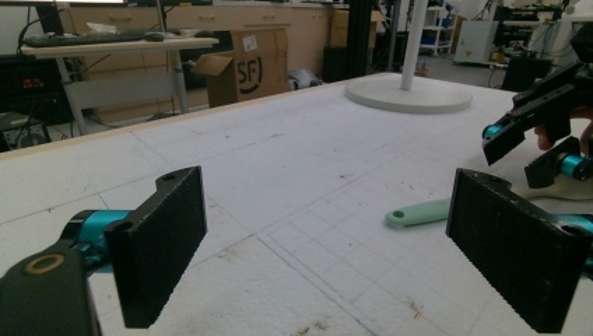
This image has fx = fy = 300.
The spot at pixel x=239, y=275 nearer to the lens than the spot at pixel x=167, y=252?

No

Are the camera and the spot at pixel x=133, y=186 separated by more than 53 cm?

No

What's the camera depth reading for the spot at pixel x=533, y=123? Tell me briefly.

The range from the camera to the spot at pixel x=533, y=123 is 26.6 cm.

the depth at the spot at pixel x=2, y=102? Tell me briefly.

The estimated depth of the spot at pixel x=2, y=102 from the camera is 182.5 cm.

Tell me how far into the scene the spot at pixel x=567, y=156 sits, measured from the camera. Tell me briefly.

The range from the camera to the spot at pixel x=567, y=156 is 22.7 cm.

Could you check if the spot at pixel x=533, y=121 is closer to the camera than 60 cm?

Yes

